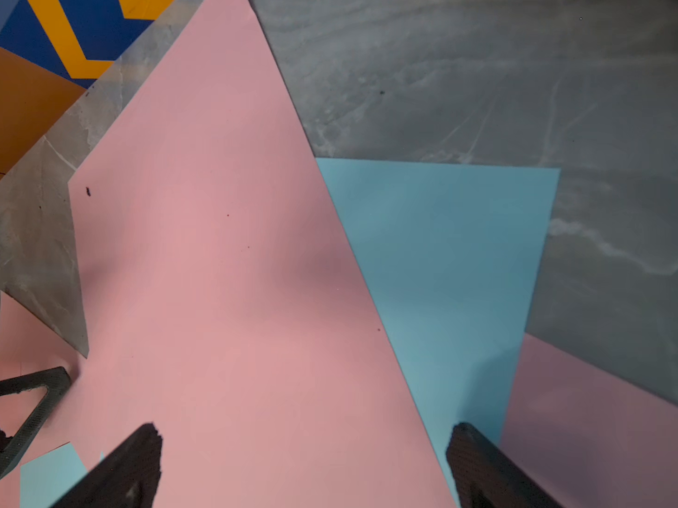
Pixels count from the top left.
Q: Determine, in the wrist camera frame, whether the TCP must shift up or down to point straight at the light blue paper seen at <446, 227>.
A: Needs to go up.
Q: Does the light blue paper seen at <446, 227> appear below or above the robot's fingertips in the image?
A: In the image, the light blue paper seen at <446, 227> is above the robot's fingertips.
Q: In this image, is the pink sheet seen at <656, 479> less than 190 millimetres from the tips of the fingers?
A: Yes.
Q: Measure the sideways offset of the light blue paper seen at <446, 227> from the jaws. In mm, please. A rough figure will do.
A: Best guess: 50 millimetres right.
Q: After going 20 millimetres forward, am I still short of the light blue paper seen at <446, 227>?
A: Yes.
